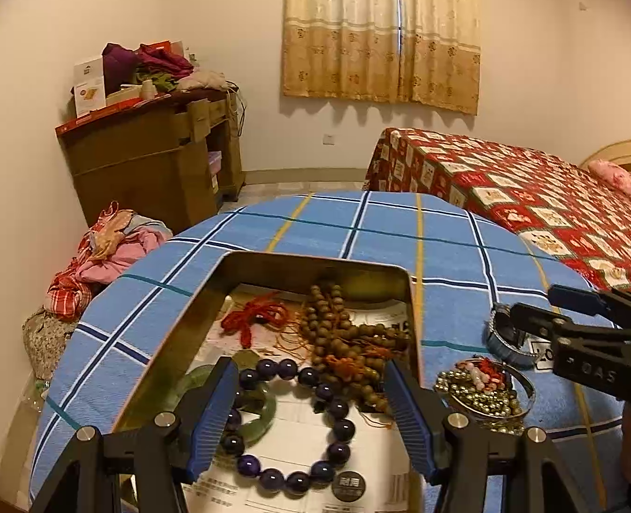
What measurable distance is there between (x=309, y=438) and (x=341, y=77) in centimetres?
207.7

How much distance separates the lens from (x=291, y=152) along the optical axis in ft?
6.943

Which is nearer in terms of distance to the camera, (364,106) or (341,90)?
(341,90)

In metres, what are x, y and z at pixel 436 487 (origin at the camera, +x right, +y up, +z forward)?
(0.069, -0.125, 0.111)

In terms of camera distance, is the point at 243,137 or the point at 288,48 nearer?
the point at 288,48

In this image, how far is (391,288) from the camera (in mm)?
220

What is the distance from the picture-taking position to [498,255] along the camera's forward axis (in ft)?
0.958

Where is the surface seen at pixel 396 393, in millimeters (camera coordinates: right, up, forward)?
(30, -49, 94)

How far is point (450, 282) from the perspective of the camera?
25.9 centimetres

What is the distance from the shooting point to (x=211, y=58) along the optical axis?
5.289ft

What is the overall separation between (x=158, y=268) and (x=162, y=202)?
3.052 ft

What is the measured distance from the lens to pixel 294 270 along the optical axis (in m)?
0.230

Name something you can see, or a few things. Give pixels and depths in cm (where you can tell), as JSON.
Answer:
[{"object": "dark purple bead bracelet", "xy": [293, 476]}, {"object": "green jade bangle", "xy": [264, 413]}, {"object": "pink tin box", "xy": [175, 340], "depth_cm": 15.8}, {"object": "red cord", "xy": [250, 315]}]

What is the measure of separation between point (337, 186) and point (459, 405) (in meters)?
2.096

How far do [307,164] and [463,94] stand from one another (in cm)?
137.6

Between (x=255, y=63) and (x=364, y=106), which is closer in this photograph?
(x=255, y=63)

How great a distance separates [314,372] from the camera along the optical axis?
16.6cm

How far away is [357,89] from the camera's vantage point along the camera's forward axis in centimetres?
178.0
